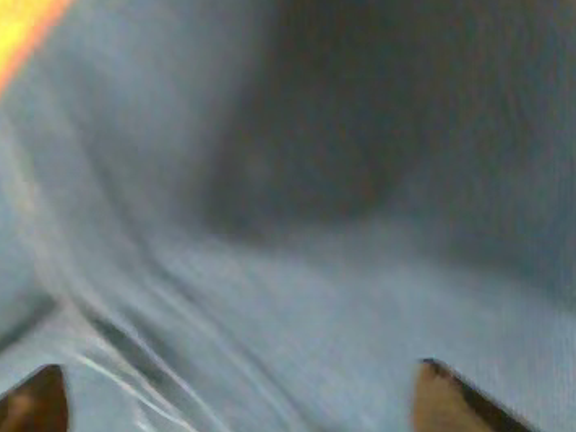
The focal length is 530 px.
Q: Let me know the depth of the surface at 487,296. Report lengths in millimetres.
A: I'd estimate 145 mm.
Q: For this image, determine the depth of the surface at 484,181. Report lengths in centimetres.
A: I'd say 14.3 cm.
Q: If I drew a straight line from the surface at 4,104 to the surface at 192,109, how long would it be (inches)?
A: That's roughly 3.6 in.
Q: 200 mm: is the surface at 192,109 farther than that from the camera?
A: Nope
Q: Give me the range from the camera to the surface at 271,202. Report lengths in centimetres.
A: It's about 16.6 cm away.
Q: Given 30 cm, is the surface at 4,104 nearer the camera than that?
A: Yep
